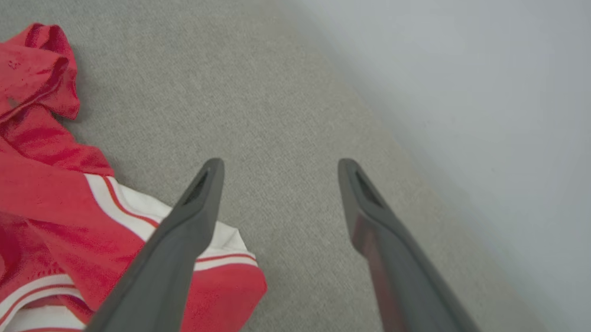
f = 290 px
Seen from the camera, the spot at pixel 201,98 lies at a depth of 28.2 cm.
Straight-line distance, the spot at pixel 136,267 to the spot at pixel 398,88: 48.0 cm.
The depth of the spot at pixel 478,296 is 32.0 cm.
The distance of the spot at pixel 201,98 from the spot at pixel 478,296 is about 35.7 cm.
